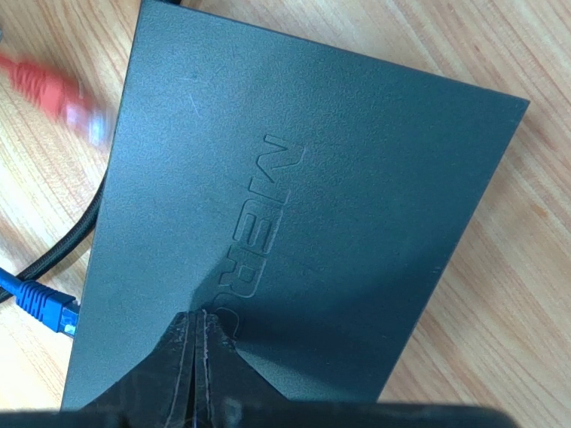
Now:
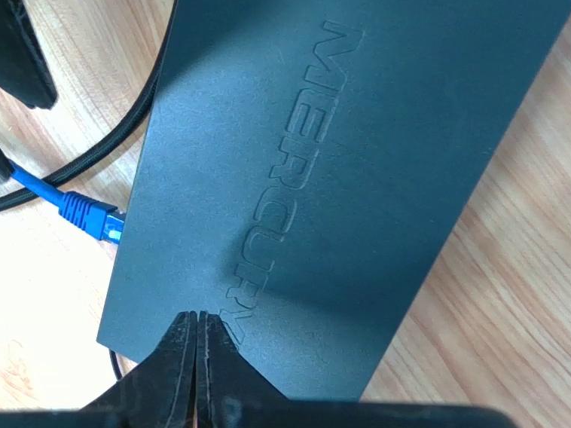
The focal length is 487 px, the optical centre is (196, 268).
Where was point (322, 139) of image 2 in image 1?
[268, 250]
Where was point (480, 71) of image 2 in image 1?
[424, 193]
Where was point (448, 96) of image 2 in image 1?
[393, 216]
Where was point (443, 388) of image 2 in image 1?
out of view
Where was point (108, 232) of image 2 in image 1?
[64, 325]
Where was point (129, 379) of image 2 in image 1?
on the gripper
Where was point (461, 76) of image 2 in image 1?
[405, 197]
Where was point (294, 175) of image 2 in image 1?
[241, 285]
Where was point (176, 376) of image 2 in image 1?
on the gripper
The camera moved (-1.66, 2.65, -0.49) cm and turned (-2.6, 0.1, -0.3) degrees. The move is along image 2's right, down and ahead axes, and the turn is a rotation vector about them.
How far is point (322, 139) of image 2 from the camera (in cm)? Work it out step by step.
Same point in image 1: (268, 250)
Lens distortion: small
Corrected for the turn = (268, 250) rotated by (2.6, -0.1, 0.3) degrees = (267, 228)
Shift in y = 228 - 139 = 89 px
Pixels from centre = 228 - 268 = -40 px
Depth = (focal length * move down - pixels from centre * move ahead) / shift = (487 * 2.65 - (-40) * (-0.49)) / 89 = (1290.55 - 19.6) / 89 = 1270.95 / 89 = 14.3 cm
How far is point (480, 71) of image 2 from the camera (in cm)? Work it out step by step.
Same point in image 1: (424, 193)
Lens distortion: small
Corrected for the turn = (424, 193) rotated by (2.6, -0.1, 0.3) degrees = (425, 171)
Shift in y = 171 - 71 = 100 px
Pixels from centre = 171 - 268 = -97 px
Depth = (focal length * move down - pixels from centre * move ahead) / shift = (487 * 2.65 - (-97) * (-0.49)) / 100 = (1290.55 - 47.53) / 100 = 1243.02 / 100 = 12.4 cm
